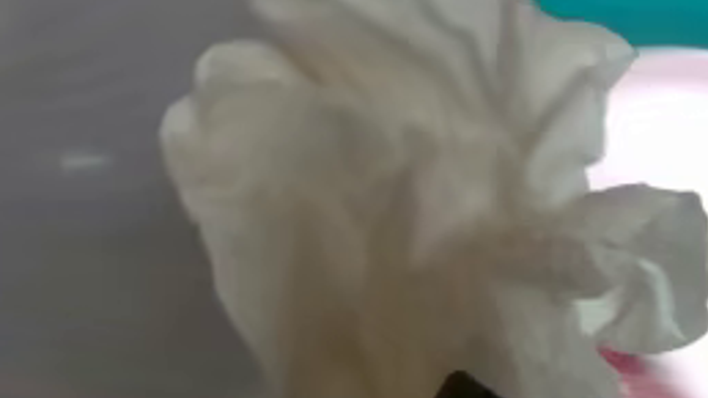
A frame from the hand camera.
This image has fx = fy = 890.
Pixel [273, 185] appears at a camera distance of 0.121 m.
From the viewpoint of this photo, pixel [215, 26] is 0.291 m away.
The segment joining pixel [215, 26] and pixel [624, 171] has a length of 0.138 m.
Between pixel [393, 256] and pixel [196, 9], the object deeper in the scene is pixel [196, 9].
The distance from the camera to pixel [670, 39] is 0.275 m.
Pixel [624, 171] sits 0.272 m from the camera.
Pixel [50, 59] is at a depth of 0.299 m.
